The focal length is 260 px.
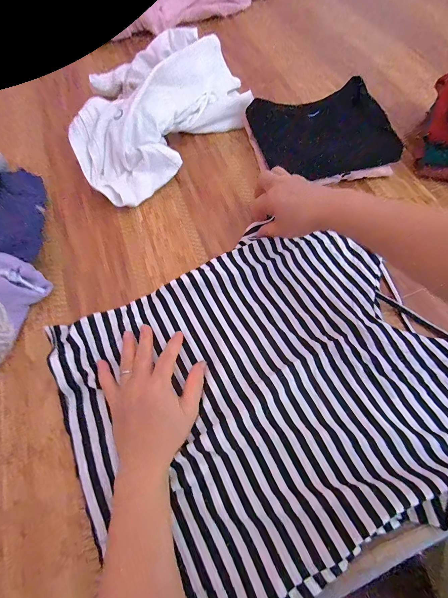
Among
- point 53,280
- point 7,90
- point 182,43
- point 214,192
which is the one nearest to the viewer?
point 53,280

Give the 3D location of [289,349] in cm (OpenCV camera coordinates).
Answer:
(8.1, 6.3, 32.8)

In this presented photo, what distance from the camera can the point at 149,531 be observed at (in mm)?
248

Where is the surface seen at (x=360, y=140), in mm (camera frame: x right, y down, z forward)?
(228, -265, 444)

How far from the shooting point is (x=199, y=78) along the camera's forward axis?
0.486 m

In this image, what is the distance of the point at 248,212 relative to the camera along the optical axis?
0.421 meters

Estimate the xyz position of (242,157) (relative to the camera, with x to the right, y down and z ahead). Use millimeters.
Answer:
(34, -254, 474)

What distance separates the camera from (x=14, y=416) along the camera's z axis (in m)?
0.306

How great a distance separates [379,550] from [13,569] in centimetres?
34.9

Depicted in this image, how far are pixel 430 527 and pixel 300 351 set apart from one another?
7.78 inches

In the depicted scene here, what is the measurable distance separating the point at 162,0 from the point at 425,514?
1.068 m

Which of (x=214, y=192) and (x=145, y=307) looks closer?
(x=145, y=307)

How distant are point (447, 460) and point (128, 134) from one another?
1.935 ft

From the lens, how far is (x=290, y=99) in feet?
1.781

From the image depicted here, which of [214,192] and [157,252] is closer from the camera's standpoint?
[157,252]

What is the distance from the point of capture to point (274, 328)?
34.1cm

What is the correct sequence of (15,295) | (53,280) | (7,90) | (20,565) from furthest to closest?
1. (7,90)
2. (53,280)
3. (15,295)
4. (20,565)

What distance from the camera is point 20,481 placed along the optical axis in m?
0.278

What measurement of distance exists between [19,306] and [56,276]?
60 mm

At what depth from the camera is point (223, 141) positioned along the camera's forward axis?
49.8cm

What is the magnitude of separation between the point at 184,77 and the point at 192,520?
2.111 feet

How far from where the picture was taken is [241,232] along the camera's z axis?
405 mm

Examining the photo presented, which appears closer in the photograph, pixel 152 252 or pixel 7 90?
pixel 152 252
